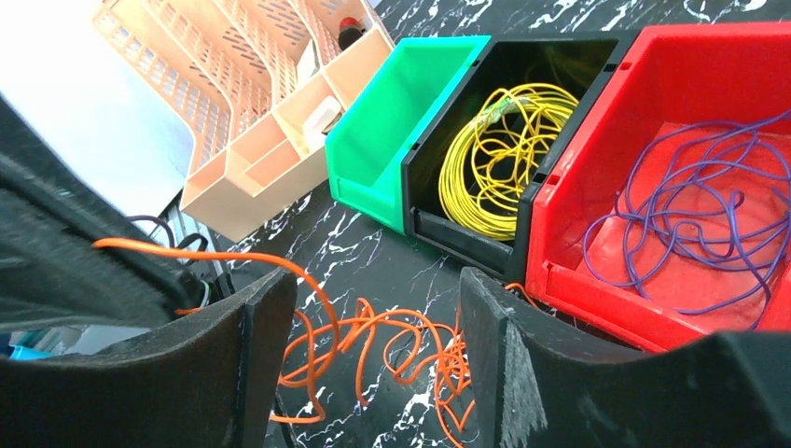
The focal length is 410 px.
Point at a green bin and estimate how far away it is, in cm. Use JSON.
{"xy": [377, 131], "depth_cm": 42.9}
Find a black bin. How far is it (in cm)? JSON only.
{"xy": [512, 64], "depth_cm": 34.2}
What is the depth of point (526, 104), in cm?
33.3
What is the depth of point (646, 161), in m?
0.287
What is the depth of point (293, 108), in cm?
49.6
